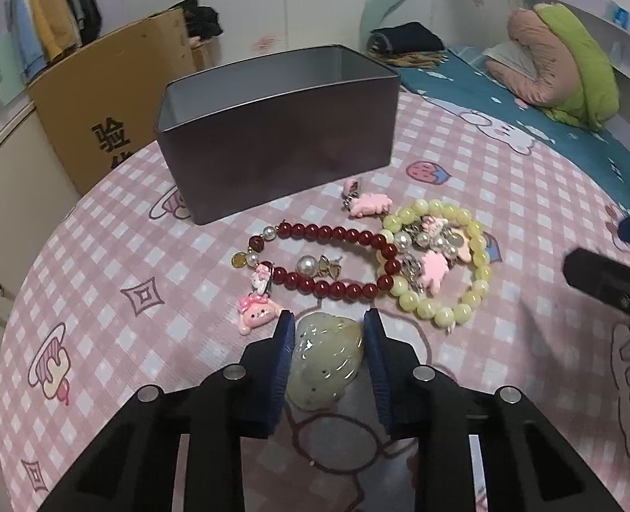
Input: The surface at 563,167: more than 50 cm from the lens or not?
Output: No
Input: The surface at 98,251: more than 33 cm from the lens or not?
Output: No
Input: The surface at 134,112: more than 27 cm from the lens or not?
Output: Yes
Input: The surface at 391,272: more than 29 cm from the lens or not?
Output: No
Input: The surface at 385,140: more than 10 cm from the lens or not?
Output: Yes
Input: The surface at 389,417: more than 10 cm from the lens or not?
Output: No
